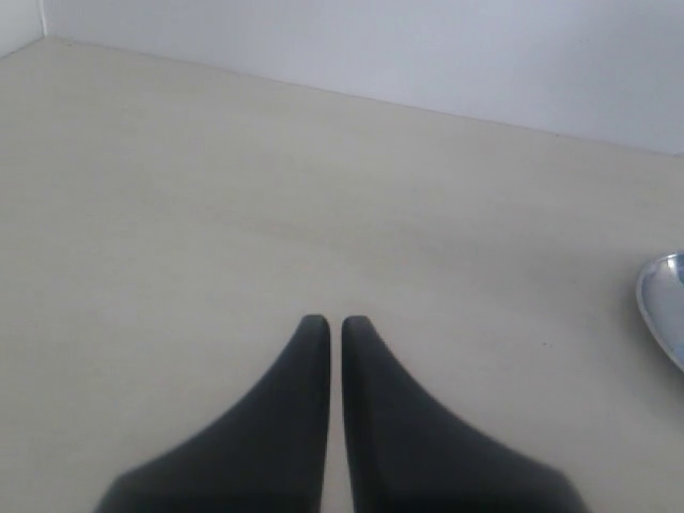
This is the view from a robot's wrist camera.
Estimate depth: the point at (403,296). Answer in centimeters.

Approx. 38.7 cm

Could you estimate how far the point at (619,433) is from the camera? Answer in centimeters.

Approx. 31.7 cm

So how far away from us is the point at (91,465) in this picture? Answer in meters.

Approx. 0.258 m

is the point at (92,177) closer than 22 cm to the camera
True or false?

False

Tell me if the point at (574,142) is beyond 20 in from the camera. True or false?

True

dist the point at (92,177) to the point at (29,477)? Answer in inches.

Approx. 10.5 in

